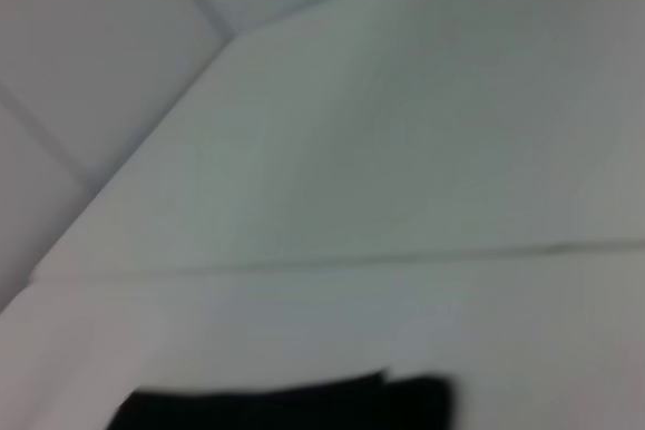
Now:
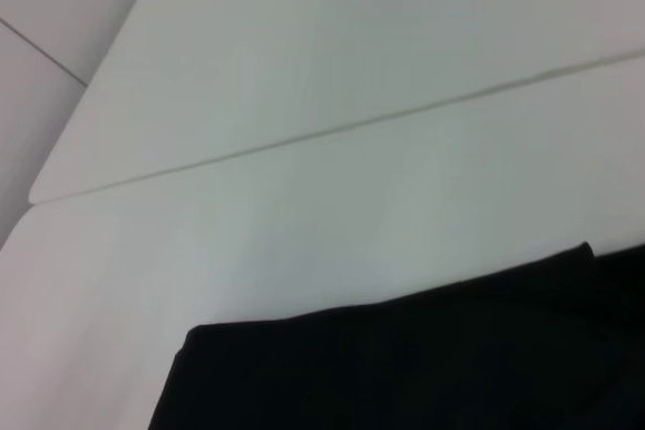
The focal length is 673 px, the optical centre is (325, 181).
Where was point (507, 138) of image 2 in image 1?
[365, 297]
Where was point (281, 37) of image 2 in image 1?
[249, 187]
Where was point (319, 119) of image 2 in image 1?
[257, 257]
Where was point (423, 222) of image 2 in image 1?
[300, 346]
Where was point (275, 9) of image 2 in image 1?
[251, 163]
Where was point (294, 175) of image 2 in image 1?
[229, 297]
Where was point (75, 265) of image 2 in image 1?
[54, 340]
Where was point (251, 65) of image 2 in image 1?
[223, 204]
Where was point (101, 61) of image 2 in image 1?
[114, 173]
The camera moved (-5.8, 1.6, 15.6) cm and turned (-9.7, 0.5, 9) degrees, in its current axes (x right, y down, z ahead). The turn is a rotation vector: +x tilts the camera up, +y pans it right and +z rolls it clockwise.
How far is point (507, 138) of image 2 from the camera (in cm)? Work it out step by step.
In image 1: (365, 297)
Lens distortion: small
Corrected for the turn = (365, 297) rotated by (9.7, -0.5, -9) degrees = (367, 175)
Parallax in x = 367 - 507 = -140 px
Pixels from centre = 367 - 325 = 42 px
Depth = (focal length * move right - pixels from centre * move ahead) / parallax = (673 * (-5.8) - 42 * 15.6) / (-140) = (-3903.4 - 655.2) / (-140) = -4558.6 / (-140) = 32.6 cm
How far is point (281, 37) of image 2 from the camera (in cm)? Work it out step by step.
In image 1: (249, 187)
Lens distortion: small
Corrected for the turn = (249, 187) rotated by (9.7, -0.5, -9) degrees = (235, 85)
Parallax in y = 85 - 37 = 48 px
Pixels from centre = 85 - 181 = -96 px
Depth = (focal length * move down - pixels from centre * move ahead) / parallax = (673 * 1.6 - (-96) * 15.6) / 48 = (1076.8 - (-1497.6)) / 48 = 2574.4 / 48 = 53.6 cm
